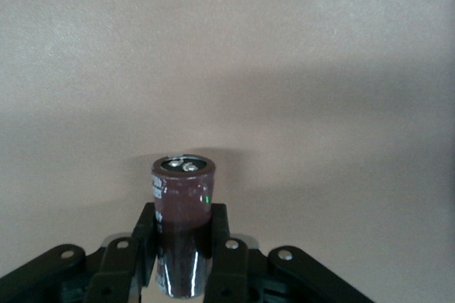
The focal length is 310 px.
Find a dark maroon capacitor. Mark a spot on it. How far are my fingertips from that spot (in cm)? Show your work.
Where the fingertips would meet: pixel (184, 232), depth ~ 16.4 cm
Dark maroon capacitor: pixel (182, 178), depth ~ 13.1 cm
Ahead = object depth - fingertip depth = 13.1 - 16.4 = -3.3 cm
Right of the fingertips ~ 0.1 cm
Down from the fingertips ~ -3.6 cm
Total distance = sqrt(ahead**2 + right**2 + down**2) = sqrt((-3.3)**2 + 0.1**2 + (-3.6)**2) = 4.9 cm
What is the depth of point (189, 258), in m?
0.14
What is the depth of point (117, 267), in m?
0.10
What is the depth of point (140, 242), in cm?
12.4
